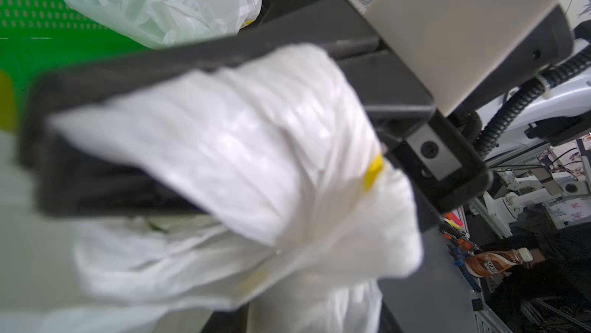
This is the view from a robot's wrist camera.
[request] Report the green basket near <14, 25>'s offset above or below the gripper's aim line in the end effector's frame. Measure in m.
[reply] 0.071 up
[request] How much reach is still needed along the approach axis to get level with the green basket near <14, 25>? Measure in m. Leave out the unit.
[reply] 0.251
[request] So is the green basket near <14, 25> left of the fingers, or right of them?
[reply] left
